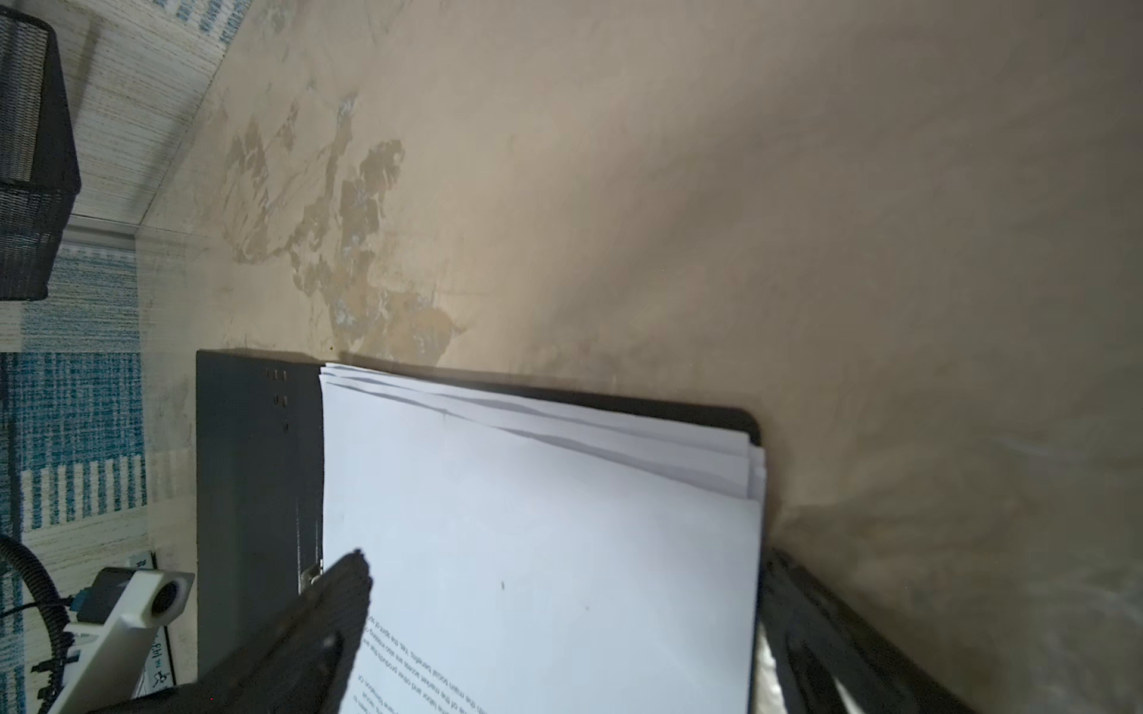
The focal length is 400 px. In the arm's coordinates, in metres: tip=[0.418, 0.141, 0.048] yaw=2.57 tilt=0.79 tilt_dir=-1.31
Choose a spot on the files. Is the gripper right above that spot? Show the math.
Files: at (537, 525)
Going straight down, the gripper lands at: (621, 538)
Error right in the picture ≈ -0.032 m
Error up in the picture ≈ -0.003 m
Picture right, in the arm's axes = (cos(yaw), sin(yaw)) = (cos(2.57), sin(2.57)) = (-0.841, 0.541)
Picture up, in the arm's axes = (-sin(yaw), cos(yaw)) = (-0.541, -0.841)
Move = error right * picture right + error up * picture up = -0.032 * (-0.841, 0.541) + (-0.003) * (-0.541, -0.841) = (0.029, -0.015) m
Target = tip + move = (0.418, 0.141) + (0.029, -0.015) = (0.447, 0.126) m
Distance to move = sqrt(0.029^2 + (-0.015)^2) = 0.033 m
Lined up (within 0.02 m)? 0.033 >= 0.02, so no
